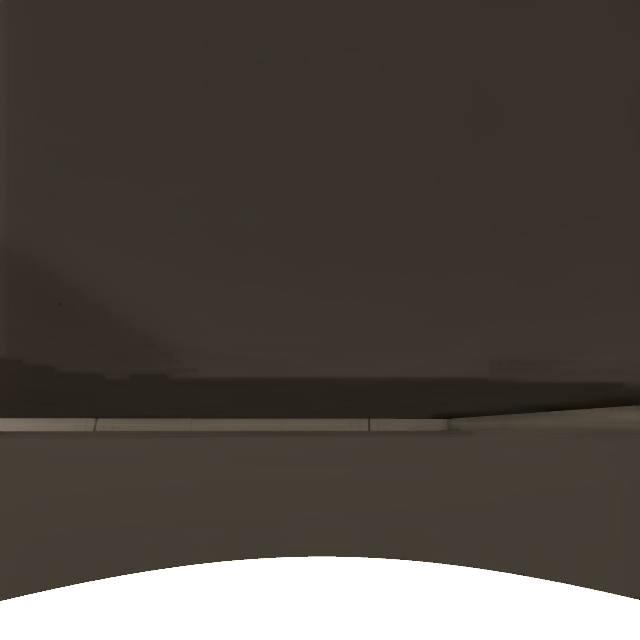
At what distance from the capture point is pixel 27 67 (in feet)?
0.221

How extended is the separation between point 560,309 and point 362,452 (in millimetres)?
191

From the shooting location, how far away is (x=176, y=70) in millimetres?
68

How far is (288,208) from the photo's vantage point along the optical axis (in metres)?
0.111

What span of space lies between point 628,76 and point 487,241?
64 mm

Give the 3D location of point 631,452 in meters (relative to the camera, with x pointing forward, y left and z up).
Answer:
(0.087, -0.087, -0.037)

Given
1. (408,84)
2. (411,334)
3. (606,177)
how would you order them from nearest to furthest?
(408,84)
(606,177)
(411,334)

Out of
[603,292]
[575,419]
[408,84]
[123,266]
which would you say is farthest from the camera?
[575,419]

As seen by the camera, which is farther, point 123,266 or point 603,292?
point 603,292

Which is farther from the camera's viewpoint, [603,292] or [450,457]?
[603,292]

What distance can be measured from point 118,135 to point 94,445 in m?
0.121

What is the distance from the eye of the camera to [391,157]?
3.54 inches

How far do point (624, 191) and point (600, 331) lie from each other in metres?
0.199

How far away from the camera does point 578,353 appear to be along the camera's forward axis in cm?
32.3

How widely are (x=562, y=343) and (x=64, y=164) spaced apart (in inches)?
14.17

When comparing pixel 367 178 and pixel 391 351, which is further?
pixel 391 351

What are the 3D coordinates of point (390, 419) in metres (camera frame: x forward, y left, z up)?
(2.263, -0.510, -0.720)

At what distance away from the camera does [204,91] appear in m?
0.072

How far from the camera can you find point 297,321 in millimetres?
226

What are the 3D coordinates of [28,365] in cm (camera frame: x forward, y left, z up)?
(37.8, 35.3, -5.5)

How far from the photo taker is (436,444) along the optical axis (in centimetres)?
13.6

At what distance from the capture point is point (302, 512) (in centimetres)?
2.4

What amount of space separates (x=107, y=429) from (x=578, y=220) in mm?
2601
